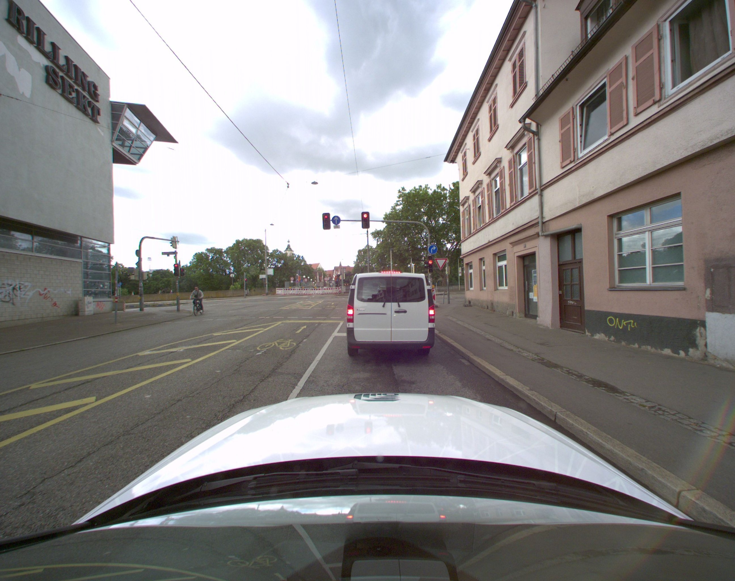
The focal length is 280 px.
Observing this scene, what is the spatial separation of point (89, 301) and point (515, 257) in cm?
2377

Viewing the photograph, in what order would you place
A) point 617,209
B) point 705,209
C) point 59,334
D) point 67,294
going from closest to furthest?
point 705,209, point 617,209, point 59,334, point 67,294

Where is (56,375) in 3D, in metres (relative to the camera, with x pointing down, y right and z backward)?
(1.58, -5.85, -5.08)

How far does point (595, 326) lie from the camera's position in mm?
7289

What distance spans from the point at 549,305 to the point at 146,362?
441 inches

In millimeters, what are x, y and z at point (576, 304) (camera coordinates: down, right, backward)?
(456, 6182, -8326)

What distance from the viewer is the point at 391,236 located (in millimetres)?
42719

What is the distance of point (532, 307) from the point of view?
11.4 metres

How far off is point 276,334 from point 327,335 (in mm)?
1713

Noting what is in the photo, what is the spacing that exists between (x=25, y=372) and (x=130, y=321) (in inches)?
404

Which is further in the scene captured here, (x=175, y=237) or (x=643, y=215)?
(x=175, y=237)

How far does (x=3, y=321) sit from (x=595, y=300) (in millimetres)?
23267

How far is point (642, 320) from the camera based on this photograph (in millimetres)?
5985

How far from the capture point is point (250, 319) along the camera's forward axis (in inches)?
510

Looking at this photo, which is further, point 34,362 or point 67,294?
point 67,294

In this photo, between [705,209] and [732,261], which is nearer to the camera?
[732,261]

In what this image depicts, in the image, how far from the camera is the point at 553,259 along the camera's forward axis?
8.97 metres

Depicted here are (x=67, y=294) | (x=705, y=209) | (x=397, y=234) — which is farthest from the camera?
(x=397, y=234)

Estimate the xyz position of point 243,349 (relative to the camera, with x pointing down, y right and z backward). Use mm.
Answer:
(1502, -3231, -6857)

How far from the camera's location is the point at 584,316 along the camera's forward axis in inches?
305

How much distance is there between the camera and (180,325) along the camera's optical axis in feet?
38.9

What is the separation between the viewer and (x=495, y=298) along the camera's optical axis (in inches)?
542

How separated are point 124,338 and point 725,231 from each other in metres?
15.3
